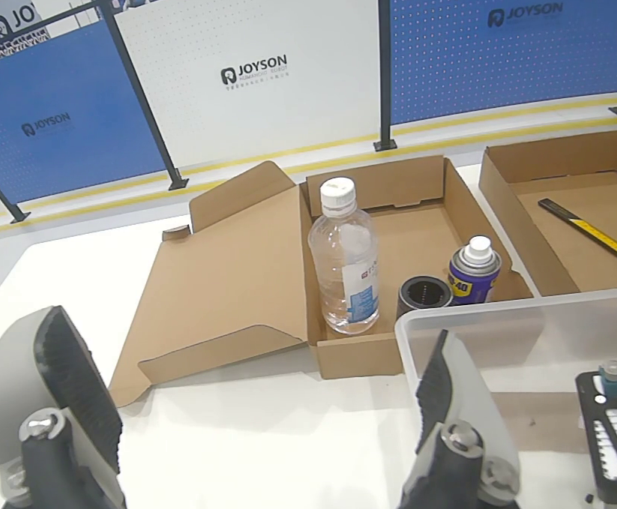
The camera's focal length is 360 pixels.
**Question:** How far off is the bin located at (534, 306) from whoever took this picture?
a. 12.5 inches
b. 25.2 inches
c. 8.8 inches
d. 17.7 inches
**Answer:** a

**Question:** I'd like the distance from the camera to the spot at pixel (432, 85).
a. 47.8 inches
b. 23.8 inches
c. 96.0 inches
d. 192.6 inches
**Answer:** c

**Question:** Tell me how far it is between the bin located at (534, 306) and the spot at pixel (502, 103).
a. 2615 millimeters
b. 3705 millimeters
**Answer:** a

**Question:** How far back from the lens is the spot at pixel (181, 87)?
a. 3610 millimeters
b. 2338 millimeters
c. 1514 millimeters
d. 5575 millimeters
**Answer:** b

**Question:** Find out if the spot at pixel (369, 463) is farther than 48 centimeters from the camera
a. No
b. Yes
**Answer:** a

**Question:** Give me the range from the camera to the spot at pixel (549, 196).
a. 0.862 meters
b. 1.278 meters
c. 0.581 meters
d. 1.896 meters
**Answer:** c

